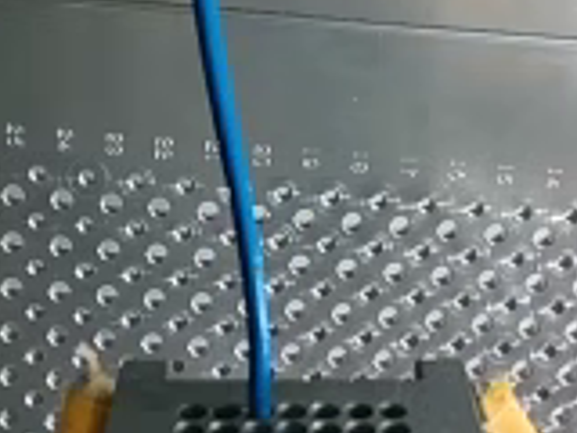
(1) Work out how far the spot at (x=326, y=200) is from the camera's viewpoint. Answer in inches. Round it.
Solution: 18 in
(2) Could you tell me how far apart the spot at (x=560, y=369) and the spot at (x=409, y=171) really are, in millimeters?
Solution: 111 mm
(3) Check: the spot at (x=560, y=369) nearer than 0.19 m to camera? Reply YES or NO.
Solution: NO
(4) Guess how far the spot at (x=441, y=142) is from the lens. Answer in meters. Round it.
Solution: 0.44 m
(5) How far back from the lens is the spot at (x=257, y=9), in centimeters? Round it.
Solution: 43 cm
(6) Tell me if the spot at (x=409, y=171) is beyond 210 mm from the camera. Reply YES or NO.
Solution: YES
